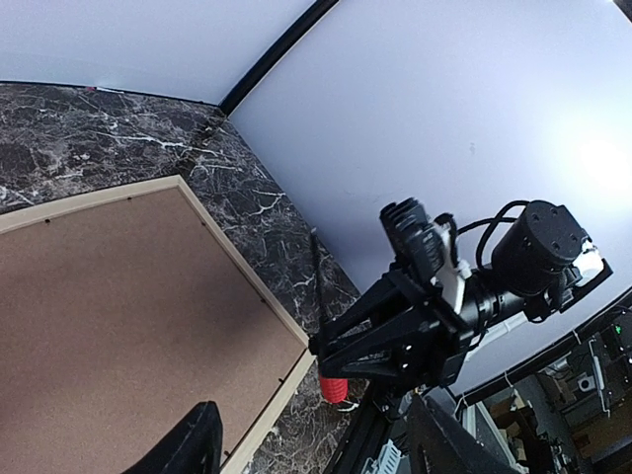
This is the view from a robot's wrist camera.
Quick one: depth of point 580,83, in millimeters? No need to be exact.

514

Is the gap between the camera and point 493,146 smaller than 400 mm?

No.

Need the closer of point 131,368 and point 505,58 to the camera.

point 131,368

